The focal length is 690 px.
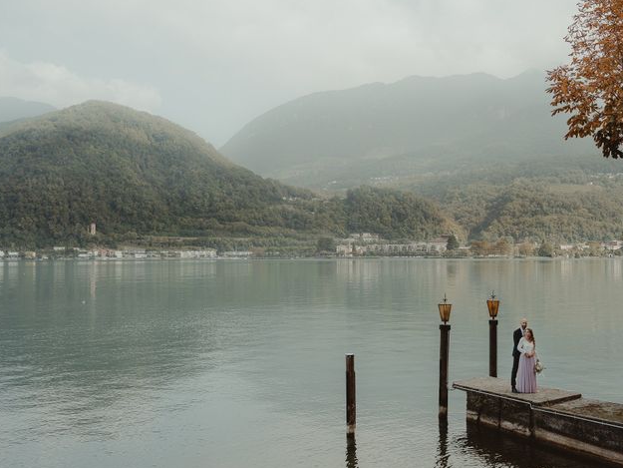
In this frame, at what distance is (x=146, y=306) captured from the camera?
6345 cm

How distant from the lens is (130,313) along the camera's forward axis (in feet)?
187

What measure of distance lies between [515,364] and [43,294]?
69914mm

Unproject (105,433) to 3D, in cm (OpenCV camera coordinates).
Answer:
(-599, 579, 1998)

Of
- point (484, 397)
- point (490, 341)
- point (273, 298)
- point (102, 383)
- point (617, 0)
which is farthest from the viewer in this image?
point (273, 298)

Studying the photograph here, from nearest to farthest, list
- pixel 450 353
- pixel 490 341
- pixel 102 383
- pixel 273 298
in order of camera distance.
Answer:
pixel 490 341 → pixel 102 383 → pixel 450 353 → pixel 273 298

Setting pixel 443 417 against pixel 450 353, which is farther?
pixel 450 353

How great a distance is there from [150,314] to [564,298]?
41781 millimetres

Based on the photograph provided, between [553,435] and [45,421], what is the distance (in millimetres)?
14744

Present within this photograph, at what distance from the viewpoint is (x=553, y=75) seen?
57.2 feet

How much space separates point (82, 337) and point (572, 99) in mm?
33619

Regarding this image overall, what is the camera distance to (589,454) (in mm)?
16280

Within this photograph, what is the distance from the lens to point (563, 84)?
16805mm

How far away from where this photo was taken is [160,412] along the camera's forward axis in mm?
22445

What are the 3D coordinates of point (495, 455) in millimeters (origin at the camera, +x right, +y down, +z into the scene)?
(4685, 5622, 17469)

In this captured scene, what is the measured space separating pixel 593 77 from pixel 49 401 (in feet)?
65.3

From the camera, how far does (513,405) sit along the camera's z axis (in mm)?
18218

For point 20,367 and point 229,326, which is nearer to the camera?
point 20,367

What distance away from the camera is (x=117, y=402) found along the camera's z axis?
23.9m

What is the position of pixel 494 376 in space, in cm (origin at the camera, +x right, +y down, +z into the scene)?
(589, 458, 2208)

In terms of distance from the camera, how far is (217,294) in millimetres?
79576

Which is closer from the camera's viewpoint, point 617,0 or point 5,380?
point 617,0

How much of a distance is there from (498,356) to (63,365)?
20.3 metres
